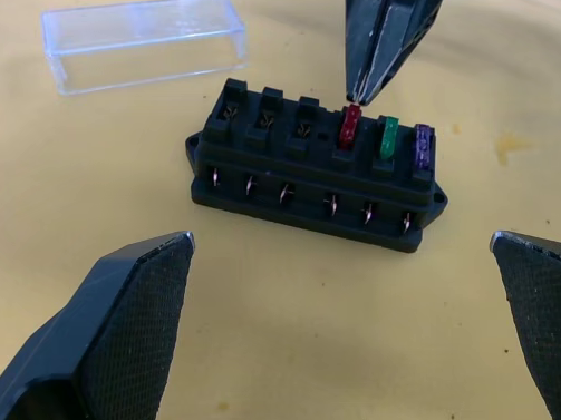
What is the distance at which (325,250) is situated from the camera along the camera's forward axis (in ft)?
0.603

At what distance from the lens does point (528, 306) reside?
86mm

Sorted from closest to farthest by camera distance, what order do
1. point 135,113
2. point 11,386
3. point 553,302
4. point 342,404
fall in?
point 11,386
point 553,302
point 342,404
point 135,113

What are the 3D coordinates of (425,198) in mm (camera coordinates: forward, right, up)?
(169, 57, 4)

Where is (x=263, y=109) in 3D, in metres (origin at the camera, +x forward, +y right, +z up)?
(0.183, -0.007, 0.042)

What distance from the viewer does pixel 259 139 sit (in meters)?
0.171

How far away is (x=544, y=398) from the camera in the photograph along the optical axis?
7.9 centimetres

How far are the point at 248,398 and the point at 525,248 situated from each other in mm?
97

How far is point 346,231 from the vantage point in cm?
18.1

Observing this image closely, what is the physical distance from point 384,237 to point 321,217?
1.06 inches

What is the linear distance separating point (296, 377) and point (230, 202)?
0.245ft

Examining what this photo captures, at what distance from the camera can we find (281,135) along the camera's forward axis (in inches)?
7.02

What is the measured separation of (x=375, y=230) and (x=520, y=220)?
7.6 cm

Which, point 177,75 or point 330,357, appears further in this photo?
point 177,75

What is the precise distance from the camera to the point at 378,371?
0.496ft

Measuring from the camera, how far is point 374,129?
0.182 metres

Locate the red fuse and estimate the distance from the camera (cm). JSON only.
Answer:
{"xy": [350, 126], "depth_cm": 17.4}

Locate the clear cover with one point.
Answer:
(146, 41)

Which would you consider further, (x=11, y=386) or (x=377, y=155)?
(x=377, y=155)
